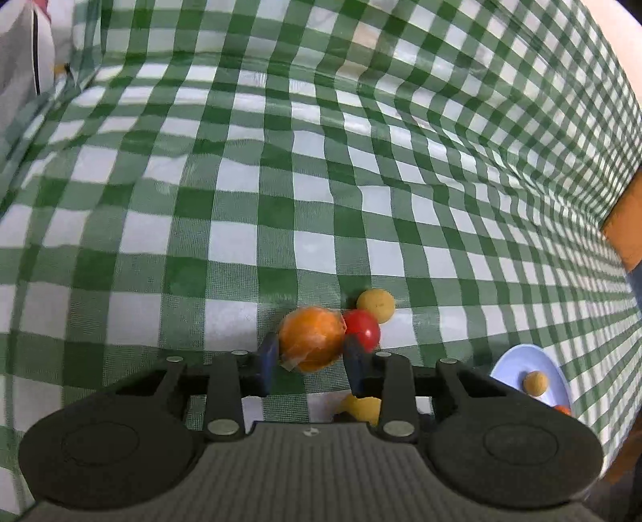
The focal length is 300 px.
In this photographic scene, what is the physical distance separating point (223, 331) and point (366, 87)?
1.194 ft

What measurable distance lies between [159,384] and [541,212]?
1.985 feet

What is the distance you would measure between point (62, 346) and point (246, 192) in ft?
0.552

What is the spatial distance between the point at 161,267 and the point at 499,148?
22.70 inches

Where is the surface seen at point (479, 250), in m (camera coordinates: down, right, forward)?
(-0.019, 0.184, 0.294)

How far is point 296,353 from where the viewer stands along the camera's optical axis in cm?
15.2

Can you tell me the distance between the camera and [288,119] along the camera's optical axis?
10.93 inches

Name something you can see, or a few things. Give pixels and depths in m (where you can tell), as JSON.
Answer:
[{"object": "red tomato", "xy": [363, 329]}, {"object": "yellow fruit", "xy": [376, 306], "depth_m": 0.201}, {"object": "orange fruit", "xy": [311, 339], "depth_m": 0.150}, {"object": "plate", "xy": [518, 363], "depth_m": 0.230}, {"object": "checked cloth", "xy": [281, 181], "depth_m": 0.236}]

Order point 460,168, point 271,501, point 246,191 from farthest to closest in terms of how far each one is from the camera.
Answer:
point 460,168 > point 246,191 > point 271,501

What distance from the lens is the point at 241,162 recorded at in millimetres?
229

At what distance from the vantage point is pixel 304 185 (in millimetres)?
243

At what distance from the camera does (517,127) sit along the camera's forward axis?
1.358 ft

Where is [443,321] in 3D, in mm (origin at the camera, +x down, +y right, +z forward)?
(45, 110, 234)

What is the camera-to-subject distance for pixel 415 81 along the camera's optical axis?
348 millimetres

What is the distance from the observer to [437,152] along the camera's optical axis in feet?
1.152

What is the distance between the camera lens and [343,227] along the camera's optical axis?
0.783 feet

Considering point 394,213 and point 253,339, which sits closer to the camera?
point 253,339

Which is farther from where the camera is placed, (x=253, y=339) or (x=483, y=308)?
(x=483, y=308)
